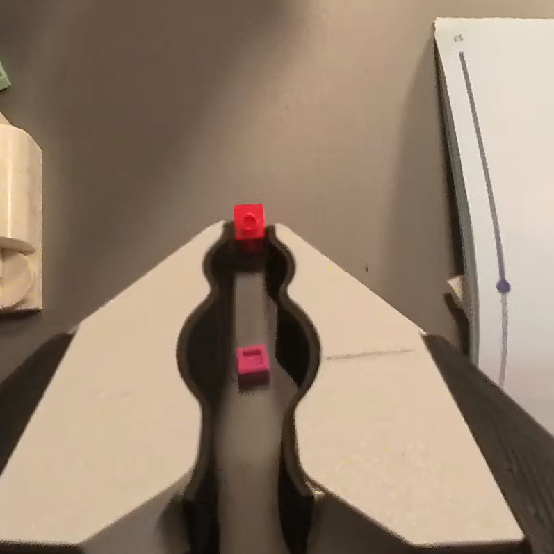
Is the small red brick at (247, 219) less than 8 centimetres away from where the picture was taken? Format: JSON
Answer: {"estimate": false}
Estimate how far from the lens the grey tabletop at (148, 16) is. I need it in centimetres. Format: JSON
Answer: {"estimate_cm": 17.5}
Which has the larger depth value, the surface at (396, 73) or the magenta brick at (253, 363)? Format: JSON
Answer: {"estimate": "surface at (396, 73)"}
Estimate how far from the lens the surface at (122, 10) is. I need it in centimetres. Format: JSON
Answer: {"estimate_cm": 17.6}
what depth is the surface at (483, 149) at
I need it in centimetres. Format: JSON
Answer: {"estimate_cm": 15.1}
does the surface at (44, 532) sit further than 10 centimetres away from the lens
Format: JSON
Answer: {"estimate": false}
